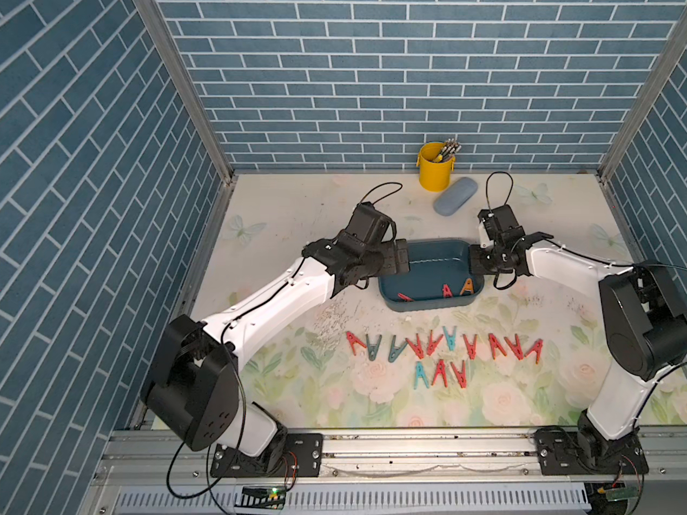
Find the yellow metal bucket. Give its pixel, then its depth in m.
(435, 172), 1.142 m
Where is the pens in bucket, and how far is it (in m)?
(451, 147), 1.059 m
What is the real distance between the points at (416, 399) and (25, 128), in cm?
81.9
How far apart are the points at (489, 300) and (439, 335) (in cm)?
15.1
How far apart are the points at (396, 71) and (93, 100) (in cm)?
63.3
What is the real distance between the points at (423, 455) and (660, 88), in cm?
102.7
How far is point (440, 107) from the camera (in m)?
1.09
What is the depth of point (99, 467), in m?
0.74
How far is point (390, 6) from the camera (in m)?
0.88
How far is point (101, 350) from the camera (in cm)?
74.8
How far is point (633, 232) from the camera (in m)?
1.15
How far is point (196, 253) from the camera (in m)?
1.09
